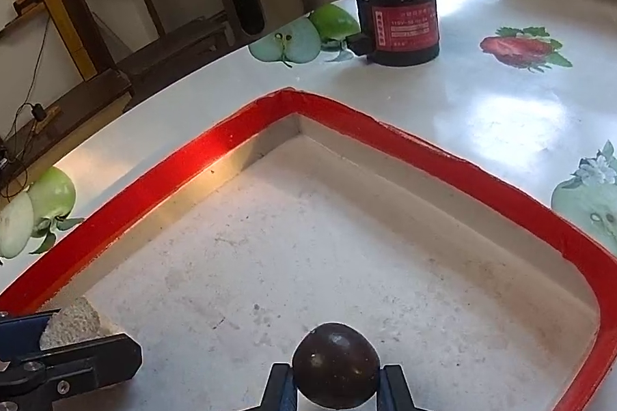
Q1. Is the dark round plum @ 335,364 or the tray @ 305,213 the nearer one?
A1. dark round plum

